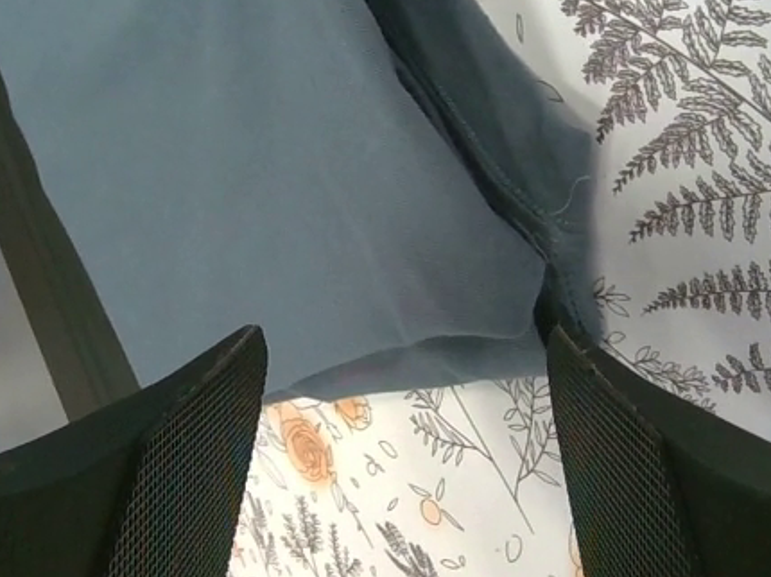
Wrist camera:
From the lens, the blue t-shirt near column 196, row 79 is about 213 mm away.
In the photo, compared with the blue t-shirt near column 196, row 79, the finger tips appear lower.
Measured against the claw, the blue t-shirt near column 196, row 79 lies left.
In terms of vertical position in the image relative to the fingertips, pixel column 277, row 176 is further up.
